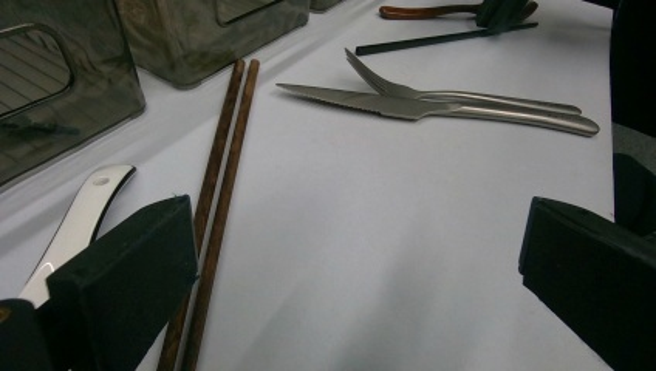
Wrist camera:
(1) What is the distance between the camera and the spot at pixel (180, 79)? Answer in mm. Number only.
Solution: 213
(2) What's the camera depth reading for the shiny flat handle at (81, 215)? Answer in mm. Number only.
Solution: 139
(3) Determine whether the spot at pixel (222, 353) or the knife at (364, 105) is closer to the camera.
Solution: spot at pixel (222, 353)
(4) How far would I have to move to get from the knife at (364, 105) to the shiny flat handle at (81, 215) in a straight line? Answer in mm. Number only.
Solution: 166
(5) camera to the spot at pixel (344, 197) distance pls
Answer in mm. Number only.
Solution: 179
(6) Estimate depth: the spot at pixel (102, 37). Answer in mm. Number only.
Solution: 158
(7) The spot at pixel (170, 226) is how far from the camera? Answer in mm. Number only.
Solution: 73
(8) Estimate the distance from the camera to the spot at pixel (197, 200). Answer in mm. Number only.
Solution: 166
